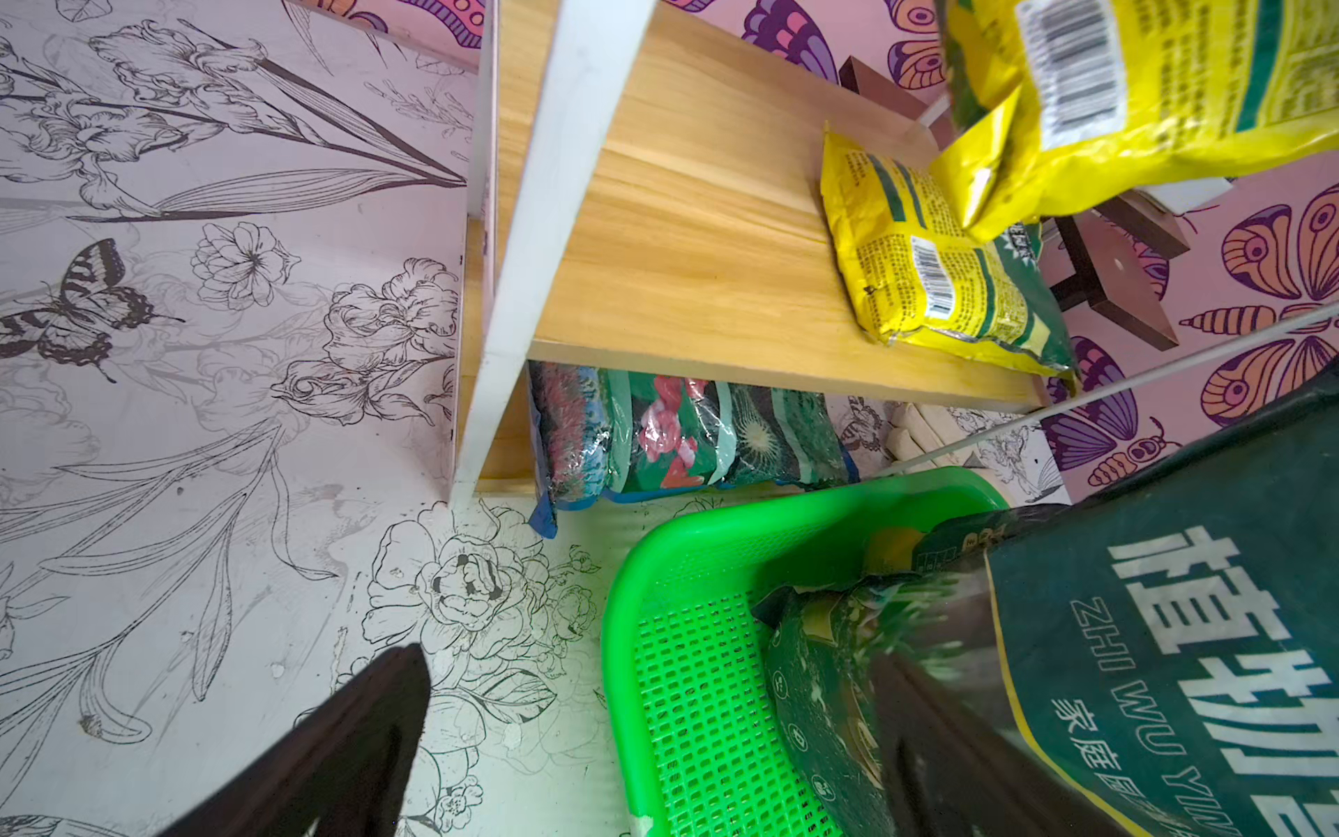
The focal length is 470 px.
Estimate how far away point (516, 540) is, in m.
0.32
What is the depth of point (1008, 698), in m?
0.20
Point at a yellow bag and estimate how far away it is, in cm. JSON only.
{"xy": [950, 294], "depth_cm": 19.9}
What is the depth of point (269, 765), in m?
0.08
